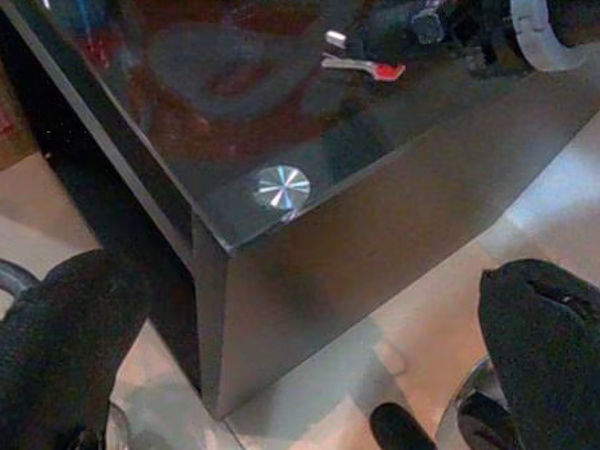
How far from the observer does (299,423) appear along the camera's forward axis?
2.370 feet

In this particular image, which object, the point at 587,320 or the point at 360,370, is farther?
the point at 360,370

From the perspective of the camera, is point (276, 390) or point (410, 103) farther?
point (276, 390)

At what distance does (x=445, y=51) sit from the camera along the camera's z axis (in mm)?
279

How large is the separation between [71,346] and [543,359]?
0.225 ft

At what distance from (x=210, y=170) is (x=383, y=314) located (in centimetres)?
54.7

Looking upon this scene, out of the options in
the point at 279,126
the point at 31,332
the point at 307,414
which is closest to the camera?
the point at 31,332

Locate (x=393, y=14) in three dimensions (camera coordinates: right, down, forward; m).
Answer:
(0.048, -0.111, 0.290)

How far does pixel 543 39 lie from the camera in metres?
0.243

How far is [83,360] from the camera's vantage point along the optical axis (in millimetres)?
73

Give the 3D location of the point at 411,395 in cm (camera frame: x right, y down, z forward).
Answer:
(15.3, 23.7, 75.5)

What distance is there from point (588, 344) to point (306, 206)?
0.243m

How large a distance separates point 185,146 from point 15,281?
0.210 metres

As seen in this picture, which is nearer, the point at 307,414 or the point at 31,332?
the point at 31,332

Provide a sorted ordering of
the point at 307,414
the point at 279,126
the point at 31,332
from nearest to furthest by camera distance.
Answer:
the point at 31,332 → the point at 279,126 → the point at 307,414

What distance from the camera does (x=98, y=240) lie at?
0.803 m

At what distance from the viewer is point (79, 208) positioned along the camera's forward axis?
817 millimetres

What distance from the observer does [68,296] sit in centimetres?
7.5

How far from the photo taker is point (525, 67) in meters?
0.263

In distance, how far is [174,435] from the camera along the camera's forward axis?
69.5 cm

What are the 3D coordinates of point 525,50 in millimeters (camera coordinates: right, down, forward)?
(100, -78, 249)

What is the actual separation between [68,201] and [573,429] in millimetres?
851

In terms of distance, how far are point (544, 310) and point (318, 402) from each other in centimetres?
69.1
